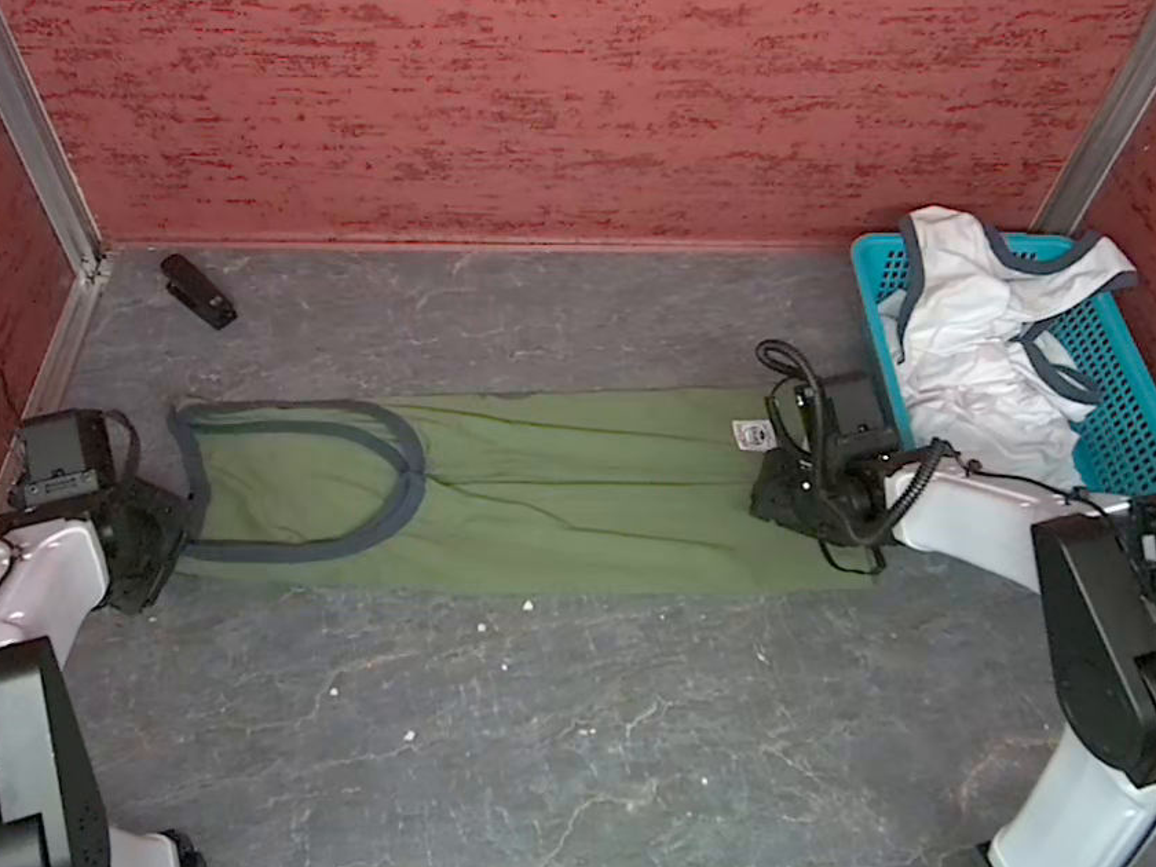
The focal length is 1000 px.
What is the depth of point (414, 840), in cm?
81.2
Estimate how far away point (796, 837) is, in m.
0.818
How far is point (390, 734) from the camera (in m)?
0.865
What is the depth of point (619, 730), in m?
0.870
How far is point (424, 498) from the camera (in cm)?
99.4
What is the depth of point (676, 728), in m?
0.871
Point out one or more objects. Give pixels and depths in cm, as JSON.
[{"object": "small black stapler", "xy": [182, 277], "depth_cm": 117.1}]
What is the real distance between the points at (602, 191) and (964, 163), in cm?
42.8
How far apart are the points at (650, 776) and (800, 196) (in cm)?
69.8
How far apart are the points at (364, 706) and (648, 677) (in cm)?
25.6
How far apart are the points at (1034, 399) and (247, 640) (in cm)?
81.5
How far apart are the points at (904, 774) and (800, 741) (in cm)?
8.8
